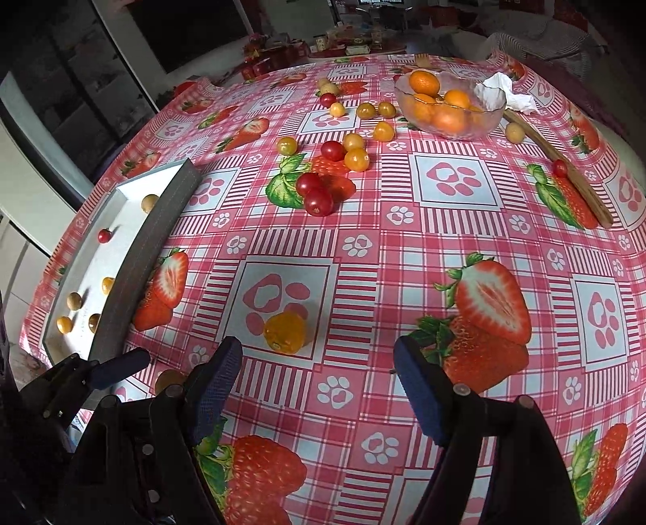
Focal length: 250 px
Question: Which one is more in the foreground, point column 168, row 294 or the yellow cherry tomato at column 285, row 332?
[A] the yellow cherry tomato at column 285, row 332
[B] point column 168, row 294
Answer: [A] the yellow cherry tomato at column 285, row 332

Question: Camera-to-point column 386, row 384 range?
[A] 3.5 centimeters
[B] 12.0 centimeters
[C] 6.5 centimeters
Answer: [B] 12.0 centimeters

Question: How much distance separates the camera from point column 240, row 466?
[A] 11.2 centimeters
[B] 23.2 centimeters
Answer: [A] 11.2 centimeters

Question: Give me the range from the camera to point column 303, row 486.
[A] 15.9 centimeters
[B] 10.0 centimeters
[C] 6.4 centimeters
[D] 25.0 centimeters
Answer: [B] 10.0 centimeters

